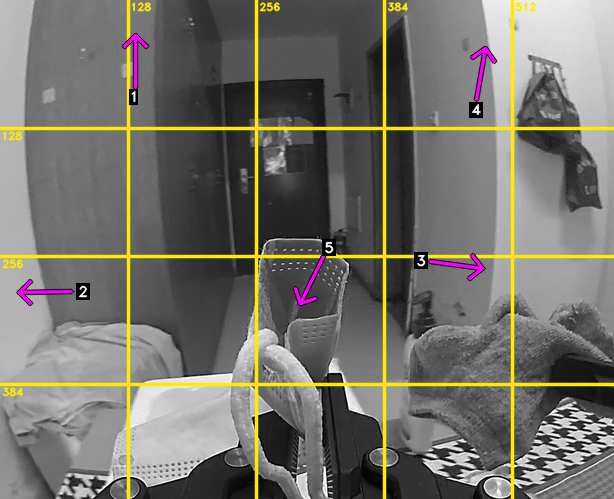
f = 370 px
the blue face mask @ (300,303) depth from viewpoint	0.08m.
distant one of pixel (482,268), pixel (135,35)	Pixel (482,268).
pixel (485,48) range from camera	1.22m.
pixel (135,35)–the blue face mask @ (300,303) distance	1.48m.
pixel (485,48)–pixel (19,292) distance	2.03m.
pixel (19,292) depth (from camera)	1.08m.
